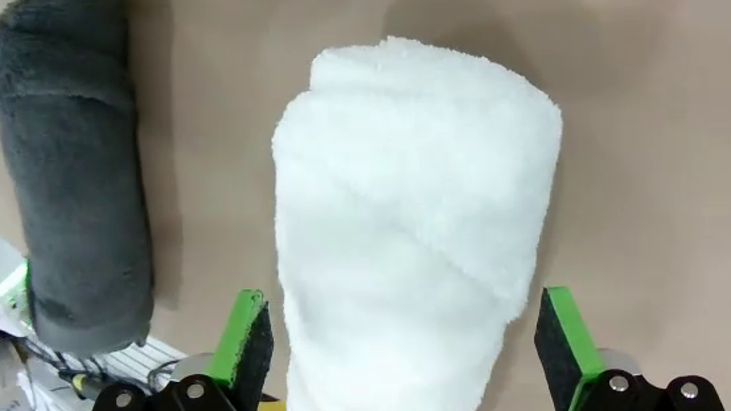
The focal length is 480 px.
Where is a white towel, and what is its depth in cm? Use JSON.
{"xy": [410, 253], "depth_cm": 12.1}
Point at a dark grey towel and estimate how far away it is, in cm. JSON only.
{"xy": [73, 152], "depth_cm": 17.3}
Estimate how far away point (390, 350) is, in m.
0.134
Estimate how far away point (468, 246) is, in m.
0.124
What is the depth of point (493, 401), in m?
0.230
